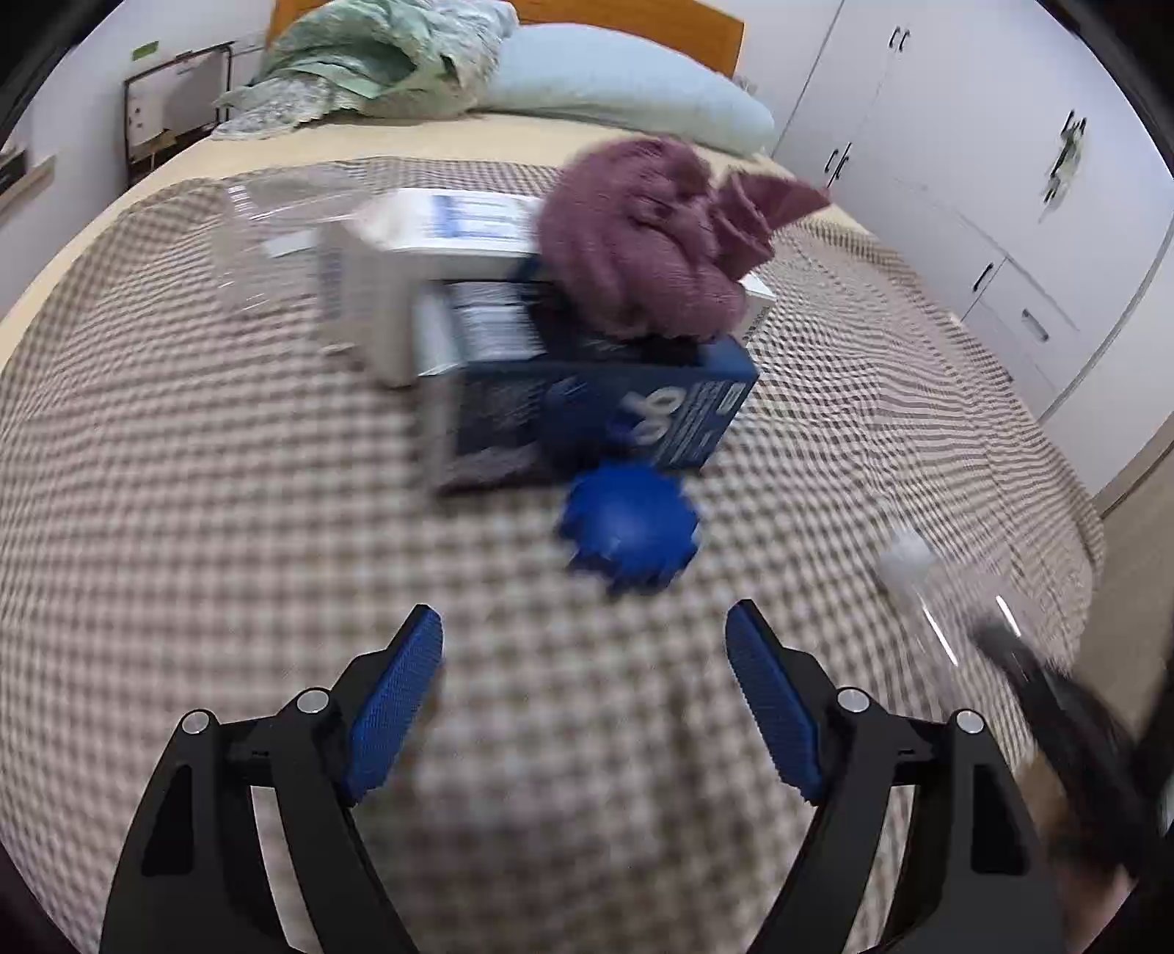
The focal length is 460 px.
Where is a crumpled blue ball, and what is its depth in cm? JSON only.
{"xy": [628, 531], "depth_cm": 15.2}
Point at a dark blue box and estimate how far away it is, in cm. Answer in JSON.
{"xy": [587, 410], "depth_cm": 15.0}
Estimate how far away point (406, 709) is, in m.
0.091
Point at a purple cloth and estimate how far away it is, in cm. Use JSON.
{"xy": [638, 235], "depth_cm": 11.3}
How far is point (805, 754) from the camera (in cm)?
6.8
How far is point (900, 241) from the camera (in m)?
1.162
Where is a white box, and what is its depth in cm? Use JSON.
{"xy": [412, 257], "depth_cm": 13.2}
